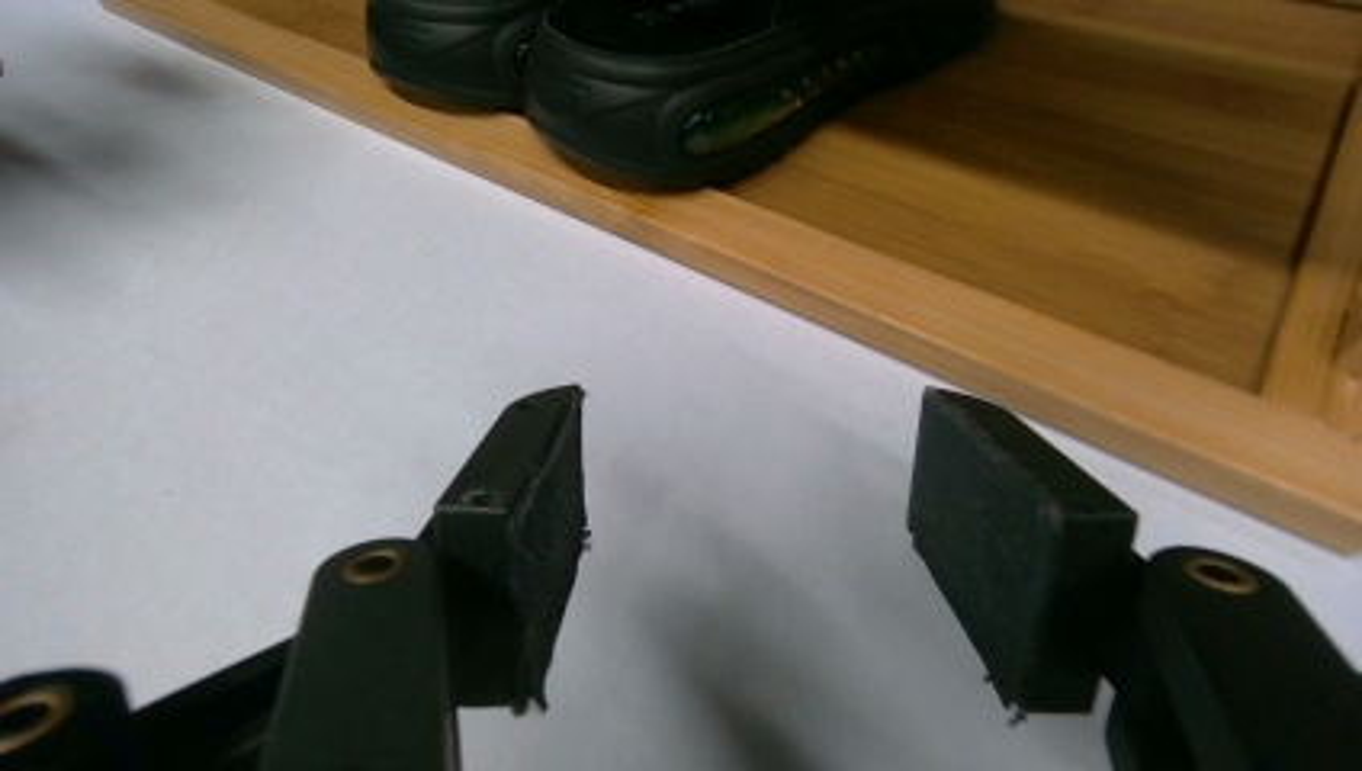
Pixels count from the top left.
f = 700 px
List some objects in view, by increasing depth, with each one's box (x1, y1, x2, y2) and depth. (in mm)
black shoe: [524, 0, 996, 186]; 166 mm
wooden shoe rack: [106, 0, 1362, 553]; 169 mm
black shoe: [366, 0, 549, 109]; 200 mm

